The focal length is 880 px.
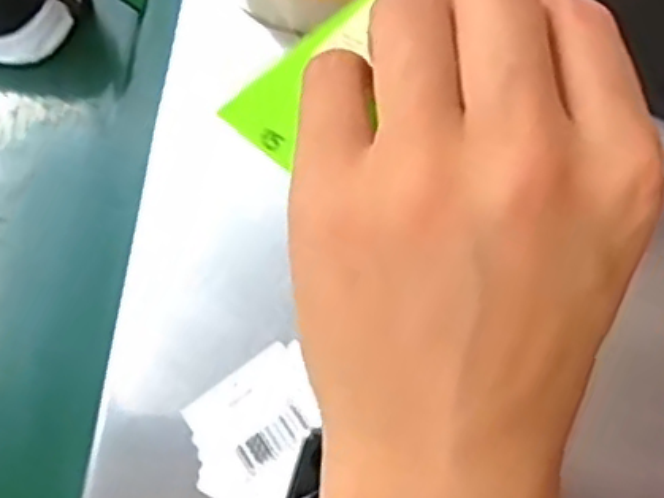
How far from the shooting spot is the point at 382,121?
17.3 centimetres

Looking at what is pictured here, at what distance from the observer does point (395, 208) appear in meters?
0.168

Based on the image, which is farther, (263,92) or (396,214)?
(263,92)

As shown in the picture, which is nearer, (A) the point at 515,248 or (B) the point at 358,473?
(A) the point at 515,248

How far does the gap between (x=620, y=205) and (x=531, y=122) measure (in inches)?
0.90

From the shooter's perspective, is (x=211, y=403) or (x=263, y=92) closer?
(x=263, y=92)

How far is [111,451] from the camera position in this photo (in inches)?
15.10

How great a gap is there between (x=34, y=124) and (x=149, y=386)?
0.487ft

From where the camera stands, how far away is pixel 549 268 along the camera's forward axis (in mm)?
164

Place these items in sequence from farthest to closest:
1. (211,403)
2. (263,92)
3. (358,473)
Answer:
1. (211,403)
2. (263,92)
3. (358,473)

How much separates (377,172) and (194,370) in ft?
0.781

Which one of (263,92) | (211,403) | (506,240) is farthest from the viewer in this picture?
(211,403)

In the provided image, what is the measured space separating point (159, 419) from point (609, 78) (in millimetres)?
272

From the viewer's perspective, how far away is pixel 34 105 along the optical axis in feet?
1.453

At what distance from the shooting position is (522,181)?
0.161 metres

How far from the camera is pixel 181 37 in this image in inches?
16.80

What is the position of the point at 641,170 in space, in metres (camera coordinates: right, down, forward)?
(0.058, -0.015, 0.165)

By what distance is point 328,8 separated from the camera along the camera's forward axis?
40.8cm

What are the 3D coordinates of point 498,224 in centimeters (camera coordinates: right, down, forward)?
(3.1, -0.5, 16.2)

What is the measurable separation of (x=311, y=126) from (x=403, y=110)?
0.022m

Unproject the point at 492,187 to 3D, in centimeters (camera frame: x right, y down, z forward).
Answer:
(3.0, -1.1, 16.2)

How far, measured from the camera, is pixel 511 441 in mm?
179
